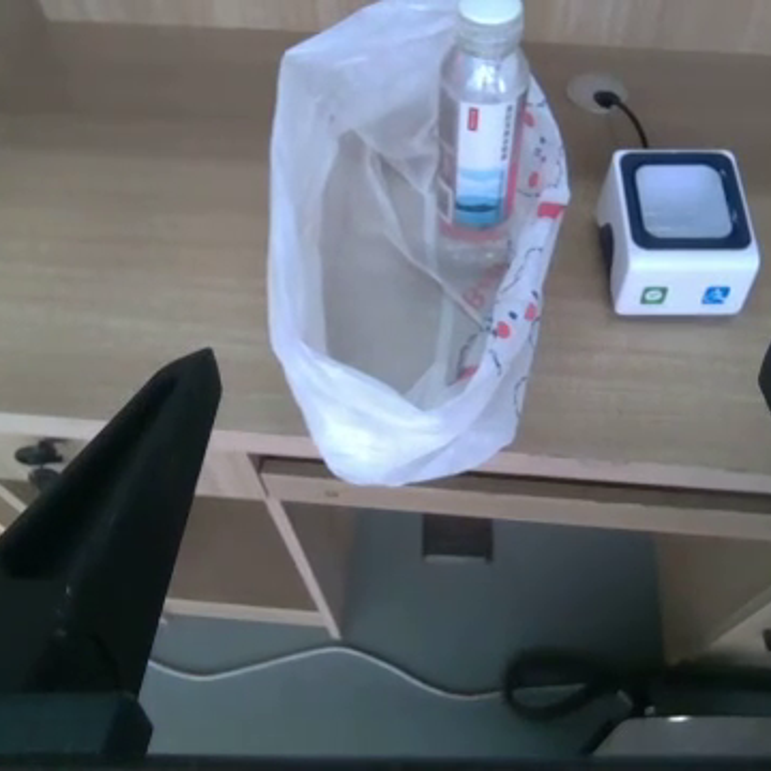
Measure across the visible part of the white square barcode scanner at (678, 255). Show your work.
True span ≈ 12.1 cm
Edge pixels: (678, 150), (678, 313)
Span in pixels = 313 − 150 = 163 px
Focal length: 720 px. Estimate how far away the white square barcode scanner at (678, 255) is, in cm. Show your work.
Depth = focal length × true span ÷ span in pixels = 720 × 12.1 ÷ 163 = 53.4 cm
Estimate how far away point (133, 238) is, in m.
0.57
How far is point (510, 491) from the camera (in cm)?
54.3
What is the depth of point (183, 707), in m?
1.03
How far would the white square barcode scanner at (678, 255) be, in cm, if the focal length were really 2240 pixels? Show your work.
Depth = focal length × true span ÷ span in pixels = 2240 × 12.1 ÷ 163 = 166.3 cm
